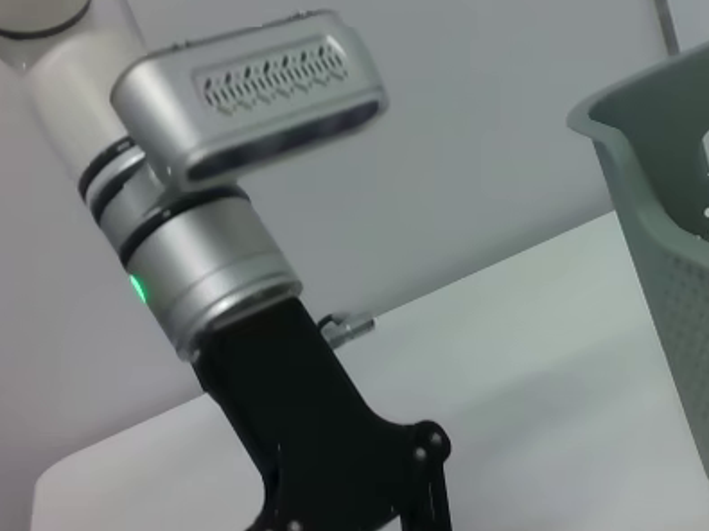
(1) Is the spot at pixel (465, 169) less than 200 cm out from the lens?
Solution: Yes.
(2) What depth would a depth sensor at the camera report for the spot at pixel (178, 26)? Round it.
Solution: 82 cm.
(3) depth of the spot at pixel (605, 451)
Round it.
Solution: 57 cm.
(4) Quick one: how much further out is the spot at pixel (81, 15) than the spot at pixel (325, 108)? Round it.
Solution: 7 cm.
(5) Is the spot at pixel (661, 411) out past 100 cm from the camera?
Solution: No.
(6) Check whether the distance from the camera to the spot at pixel (609, 356) is below 100 cm.
Solution: Yes.
